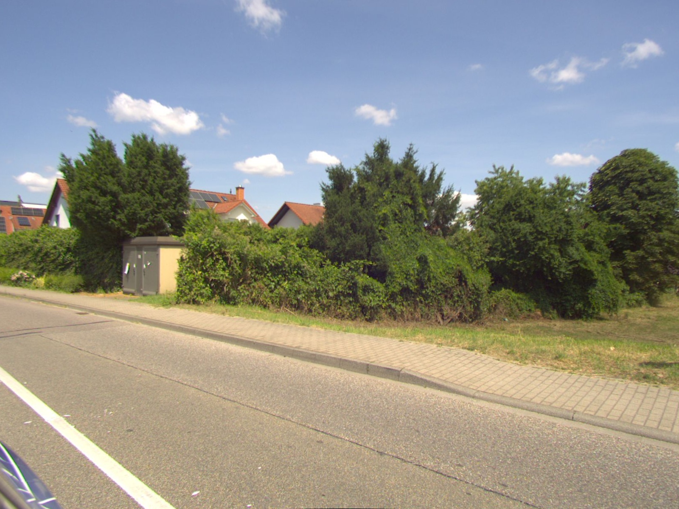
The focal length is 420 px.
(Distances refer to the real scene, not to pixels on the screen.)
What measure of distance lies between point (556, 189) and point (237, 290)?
23589mm

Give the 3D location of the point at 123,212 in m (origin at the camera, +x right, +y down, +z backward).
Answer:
(-8.26, -1.57, -16.39)

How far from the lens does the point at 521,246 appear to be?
2284 cm

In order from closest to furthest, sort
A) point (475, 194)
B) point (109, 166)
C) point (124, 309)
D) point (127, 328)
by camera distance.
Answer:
point (127, 328)
point (124, 309)
point (109, 166)
point (475, 194)

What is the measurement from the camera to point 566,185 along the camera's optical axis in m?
28.4

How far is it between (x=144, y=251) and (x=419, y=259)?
10.8 m

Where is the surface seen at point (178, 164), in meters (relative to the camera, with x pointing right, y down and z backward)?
(-6.74, -3.65, -17.87)

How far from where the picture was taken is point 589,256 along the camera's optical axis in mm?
22485

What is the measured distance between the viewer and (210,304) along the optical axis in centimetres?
1269

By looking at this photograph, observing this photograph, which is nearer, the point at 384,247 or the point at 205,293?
the point at 205,293

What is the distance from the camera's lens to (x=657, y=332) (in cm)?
2039

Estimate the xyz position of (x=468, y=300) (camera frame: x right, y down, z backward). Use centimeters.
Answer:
(592, 204, -1935)

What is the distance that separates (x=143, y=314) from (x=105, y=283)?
860cm

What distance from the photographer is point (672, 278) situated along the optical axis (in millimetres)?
30944

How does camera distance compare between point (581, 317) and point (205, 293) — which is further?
point (581, 317)

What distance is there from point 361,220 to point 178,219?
767cm

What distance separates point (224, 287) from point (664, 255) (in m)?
33.5

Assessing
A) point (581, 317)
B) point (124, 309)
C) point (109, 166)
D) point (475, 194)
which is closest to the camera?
point (124, 309)

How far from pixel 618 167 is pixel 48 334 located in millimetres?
37494

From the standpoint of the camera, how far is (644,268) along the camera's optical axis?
102ft

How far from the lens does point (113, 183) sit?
1619 cm

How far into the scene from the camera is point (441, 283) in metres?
18.3

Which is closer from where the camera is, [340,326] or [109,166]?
[340,326]
